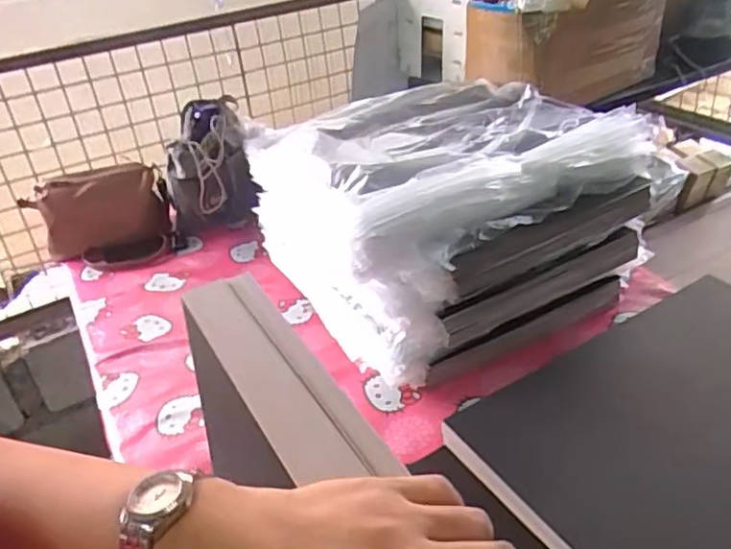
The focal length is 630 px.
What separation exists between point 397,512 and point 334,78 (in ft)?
4.681

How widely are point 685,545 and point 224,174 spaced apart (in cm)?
102.6

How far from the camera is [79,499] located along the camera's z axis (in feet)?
0.949

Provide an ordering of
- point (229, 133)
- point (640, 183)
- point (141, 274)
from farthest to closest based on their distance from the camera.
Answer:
point (229, 133) → point (141, 274) → point (640, 183)

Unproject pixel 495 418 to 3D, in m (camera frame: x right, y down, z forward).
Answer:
(0.160, 0.178, 0.772)

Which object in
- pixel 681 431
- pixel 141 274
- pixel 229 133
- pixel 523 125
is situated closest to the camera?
pixel 681 431

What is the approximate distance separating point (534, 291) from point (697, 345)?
0.737ft

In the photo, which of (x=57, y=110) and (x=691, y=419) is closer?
(x=691, y=419)

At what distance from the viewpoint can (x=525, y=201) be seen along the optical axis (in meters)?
0.885

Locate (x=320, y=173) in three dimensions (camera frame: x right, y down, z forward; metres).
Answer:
(-0.066, -0.151, 0.933)

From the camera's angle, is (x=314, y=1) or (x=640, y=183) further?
(x=314, y=1)

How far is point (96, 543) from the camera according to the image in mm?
281

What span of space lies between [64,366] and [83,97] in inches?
23.45

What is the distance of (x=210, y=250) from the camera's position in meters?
1.314

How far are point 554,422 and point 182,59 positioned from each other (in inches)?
41.95

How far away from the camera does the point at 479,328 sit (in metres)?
0.891

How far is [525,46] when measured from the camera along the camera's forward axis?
1.262 metres

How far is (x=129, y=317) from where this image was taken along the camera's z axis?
112.0 centimetres

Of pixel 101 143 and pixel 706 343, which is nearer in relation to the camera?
pixel 706 343

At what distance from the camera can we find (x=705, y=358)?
2.649 ft

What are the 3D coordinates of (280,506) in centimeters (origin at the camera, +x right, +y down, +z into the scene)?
(-3.9, 10.5, 28.5)

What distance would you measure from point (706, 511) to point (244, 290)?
1.920 ft

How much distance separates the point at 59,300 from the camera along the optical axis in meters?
1.392
